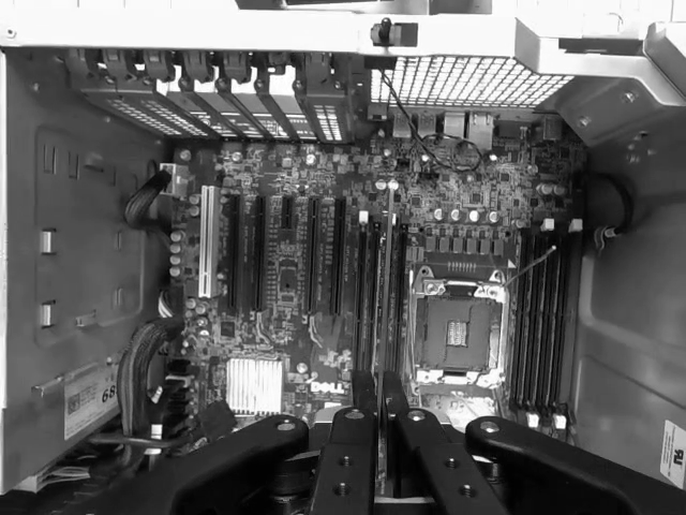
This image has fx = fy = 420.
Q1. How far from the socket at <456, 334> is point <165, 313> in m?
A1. Approx. 0.219 m

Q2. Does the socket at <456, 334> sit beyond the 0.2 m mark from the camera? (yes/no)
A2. Yes

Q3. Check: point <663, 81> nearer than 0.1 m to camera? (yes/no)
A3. No

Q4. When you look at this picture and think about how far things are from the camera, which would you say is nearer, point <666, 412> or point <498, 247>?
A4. Point <666, 412>

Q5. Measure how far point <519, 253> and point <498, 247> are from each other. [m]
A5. Approx. 0.019 m

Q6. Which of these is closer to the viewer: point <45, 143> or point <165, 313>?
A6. Point <45, 143>

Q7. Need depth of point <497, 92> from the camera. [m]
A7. Approx. 0.255 m

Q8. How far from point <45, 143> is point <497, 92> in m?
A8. Approx. 0.253 m

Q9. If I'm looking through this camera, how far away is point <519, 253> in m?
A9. Approx. 0.325 m

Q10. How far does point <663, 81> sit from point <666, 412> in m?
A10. Approx. 0.171 m

